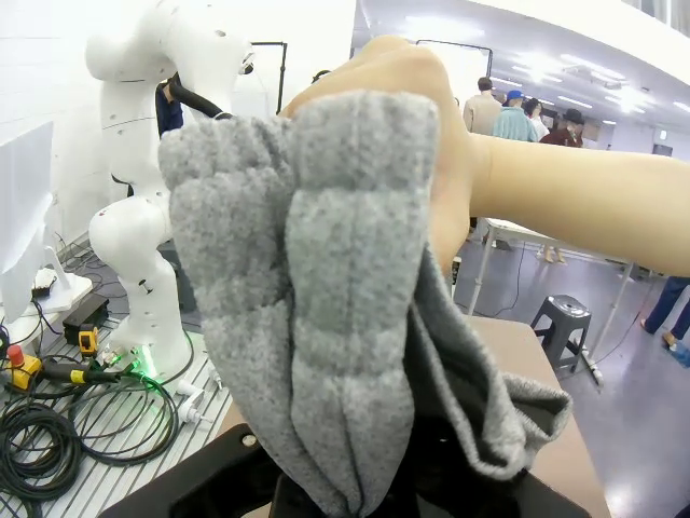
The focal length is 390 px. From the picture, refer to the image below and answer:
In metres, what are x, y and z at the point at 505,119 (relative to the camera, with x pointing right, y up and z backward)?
(1.538, 1.449, -3.362)

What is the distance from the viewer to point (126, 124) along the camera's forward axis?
1.985ft

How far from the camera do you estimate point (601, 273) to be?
3612mm

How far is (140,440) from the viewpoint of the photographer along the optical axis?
0.593 meters

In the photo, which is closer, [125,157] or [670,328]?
[125,157]

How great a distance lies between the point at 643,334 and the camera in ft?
8.228

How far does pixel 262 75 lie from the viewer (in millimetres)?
2301

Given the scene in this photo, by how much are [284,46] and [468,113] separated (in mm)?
2277

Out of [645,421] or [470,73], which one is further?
[470,73]

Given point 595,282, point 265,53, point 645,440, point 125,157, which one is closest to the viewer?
point 125,157

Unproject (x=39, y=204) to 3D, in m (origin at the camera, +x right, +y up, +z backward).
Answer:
(-0.817, 0.175, -0.808)

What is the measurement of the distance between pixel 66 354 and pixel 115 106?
57.5cm

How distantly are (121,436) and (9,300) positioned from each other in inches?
13.42

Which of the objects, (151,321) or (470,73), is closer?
(151,321)

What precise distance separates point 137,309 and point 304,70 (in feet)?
10.574

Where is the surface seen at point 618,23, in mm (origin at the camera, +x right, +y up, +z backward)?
(2720, 2456, -2619)

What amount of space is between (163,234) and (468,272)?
294.9cm

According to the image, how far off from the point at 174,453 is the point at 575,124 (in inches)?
160.72

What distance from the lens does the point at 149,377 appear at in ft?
2.320

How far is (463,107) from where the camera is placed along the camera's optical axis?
3909mm

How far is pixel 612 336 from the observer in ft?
8.098

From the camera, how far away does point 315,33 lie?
3.167 m

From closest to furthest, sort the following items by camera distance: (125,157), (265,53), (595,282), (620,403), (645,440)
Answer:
(125,157) → (645,440) → (620,403) → (265,53) → (595,282)
